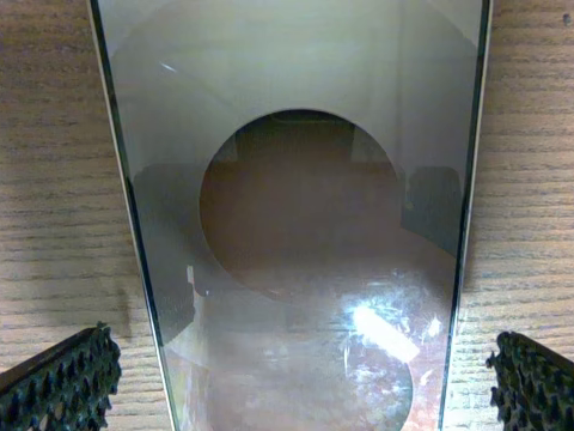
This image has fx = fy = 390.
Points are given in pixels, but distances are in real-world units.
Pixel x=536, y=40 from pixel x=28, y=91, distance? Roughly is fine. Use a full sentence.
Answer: The vector from pixel x=536, y=40 to pixel x=28, y=91 has a length of 11 cm.
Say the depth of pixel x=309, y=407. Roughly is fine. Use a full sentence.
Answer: Looking through the camera, pixel x=309, y=407 is about 11 cm away.
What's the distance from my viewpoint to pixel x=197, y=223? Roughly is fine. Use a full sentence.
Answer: Measured from the camera, pixel x=197, y=223 is 9 cm away.
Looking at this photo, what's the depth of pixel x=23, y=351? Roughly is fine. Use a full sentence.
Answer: Pixel x=23, y=351 has a depth from the camera of 11 cm.
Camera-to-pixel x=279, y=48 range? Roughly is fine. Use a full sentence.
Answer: Pixel x=279, y=48 appears at a camera distance of 8 cm.
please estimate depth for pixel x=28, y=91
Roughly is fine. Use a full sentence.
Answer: The camera depth at pixel x=28, y=91 is 9 cm.
